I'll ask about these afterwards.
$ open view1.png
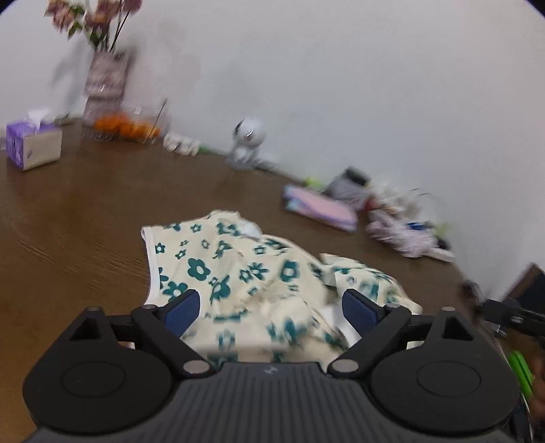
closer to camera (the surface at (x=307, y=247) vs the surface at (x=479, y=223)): surface at (x=307, y=247)
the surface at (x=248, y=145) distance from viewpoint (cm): 65.2
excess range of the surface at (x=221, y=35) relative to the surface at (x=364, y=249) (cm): 7.4
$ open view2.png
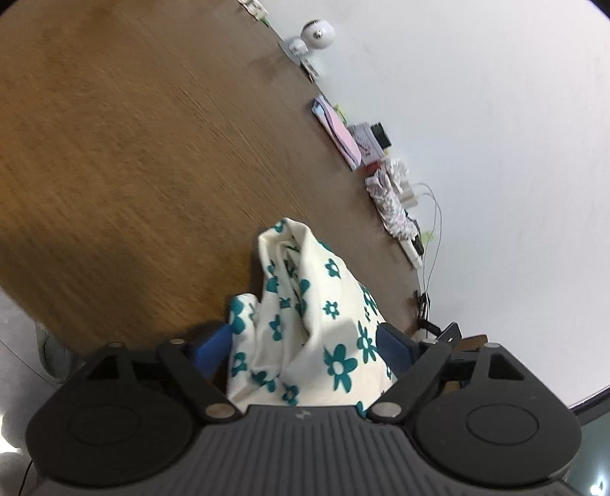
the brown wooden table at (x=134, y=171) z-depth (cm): 13.6
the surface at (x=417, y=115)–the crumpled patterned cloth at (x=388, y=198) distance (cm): 31.1
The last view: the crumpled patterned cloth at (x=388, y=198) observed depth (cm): 61.9
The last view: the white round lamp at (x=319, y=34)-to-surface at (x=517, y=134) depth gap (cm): 13.5
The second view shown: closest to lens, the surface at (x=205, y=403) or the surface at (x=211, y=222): surface at (x=205, y=403)
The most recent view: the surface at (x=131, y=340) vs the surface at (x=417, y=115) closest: surface at (x=131, y=340)
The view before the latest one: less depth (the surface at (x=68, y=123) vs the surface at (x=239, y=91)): surface at (x=68, y=123)
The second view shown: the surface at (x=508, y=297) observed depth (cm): 110.9
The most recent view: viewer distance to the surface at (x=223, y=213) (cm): 19.3
